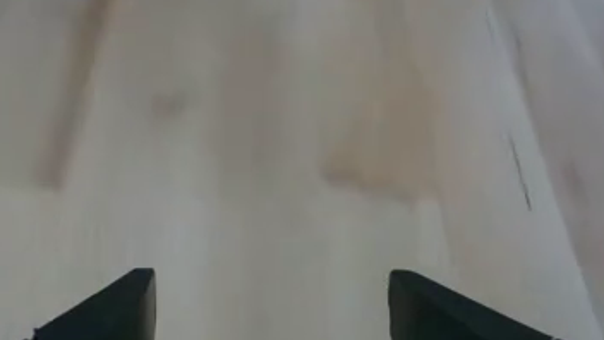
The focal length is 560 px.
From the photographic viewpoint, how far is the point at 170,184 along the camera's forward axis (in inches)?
7.28

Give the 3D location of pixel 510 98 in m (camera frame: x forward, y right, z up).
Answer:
(0.246, 0.085, 0.029)

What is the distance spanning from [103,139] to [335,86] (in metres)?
0.09

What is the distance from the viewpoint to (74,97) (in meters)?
0.20

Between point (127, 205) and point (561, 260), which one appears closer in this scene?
point (127, 205)

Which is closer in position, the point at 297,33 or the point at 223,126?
the point at 223,126

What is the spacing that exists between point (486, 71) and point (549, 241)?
0.08 m

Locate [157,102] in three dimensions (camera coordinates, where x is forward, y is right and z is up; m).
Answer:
(0.205, -0.055, 0.025)

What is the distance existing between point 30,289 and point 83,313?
8.7 cm

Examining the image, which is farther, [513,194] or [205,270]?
[513,194]

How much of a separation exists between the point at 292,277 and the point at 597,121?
15.4 centimetres

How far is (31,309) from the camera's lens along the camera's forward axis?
149 millimetres

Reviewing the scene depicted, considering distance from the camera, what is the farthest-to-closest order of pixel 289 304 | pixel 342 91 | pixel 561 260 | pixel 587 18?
pixel 587 18 > pixel 342 91 > pixel 561 260 > pixel 289 304

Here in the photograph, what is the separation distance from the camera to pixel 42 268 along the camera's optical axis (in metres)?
0.16

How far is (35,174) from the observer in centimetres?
17.5

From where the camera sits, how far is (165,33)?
228 mm

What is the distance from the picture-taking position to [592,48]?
279 mm

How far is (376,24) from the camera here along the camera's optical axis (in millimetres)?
258

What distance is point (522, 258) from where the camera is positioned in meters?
0.20

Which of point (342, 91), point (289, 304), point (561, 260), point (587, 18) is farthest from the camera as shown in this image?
point (587, 18)

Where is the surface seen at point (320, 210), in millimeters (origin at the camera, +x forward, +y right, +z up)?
(192, 5, -14)

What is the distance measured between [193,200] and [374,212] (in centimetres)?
6.3
